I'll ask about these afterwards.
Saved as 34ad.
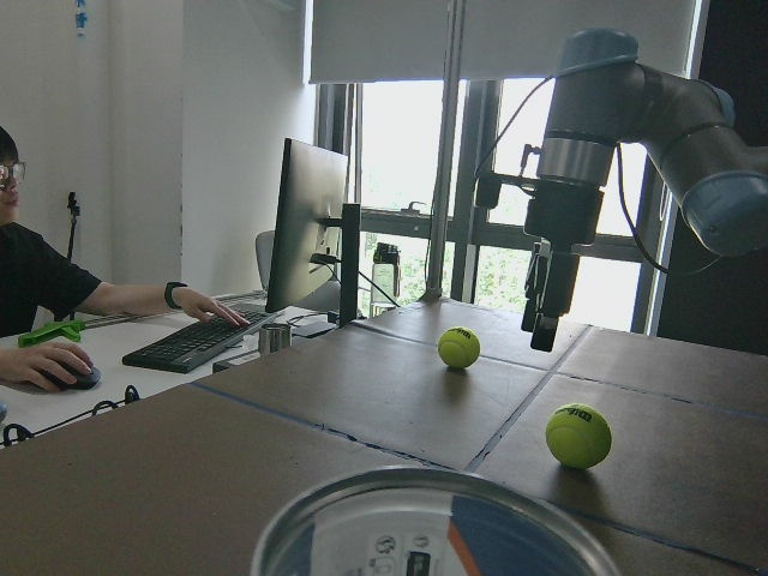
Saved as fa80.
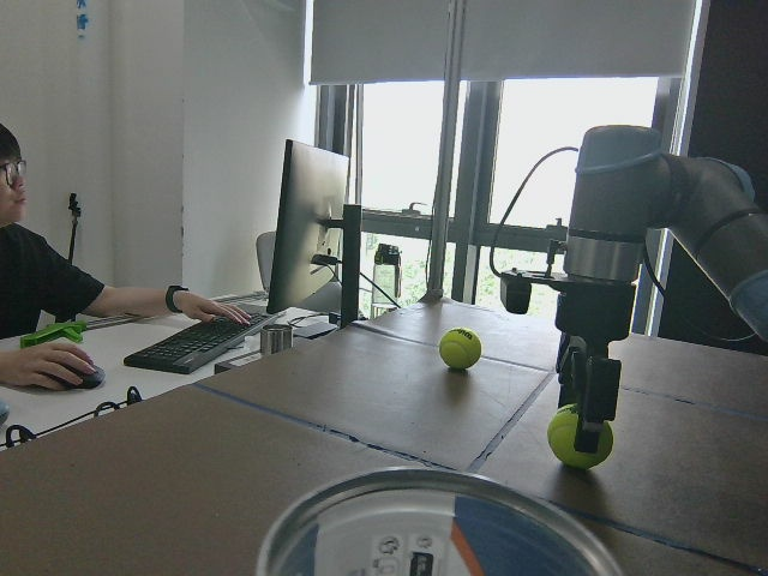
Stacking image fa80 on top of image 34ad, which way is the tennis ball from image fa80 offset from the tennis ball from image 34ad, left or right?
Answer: left
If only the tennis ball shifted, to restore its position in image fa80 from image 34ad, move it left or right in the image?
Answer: left
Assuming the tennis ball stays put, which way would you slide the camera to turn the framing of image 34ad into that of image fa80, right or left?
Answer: right
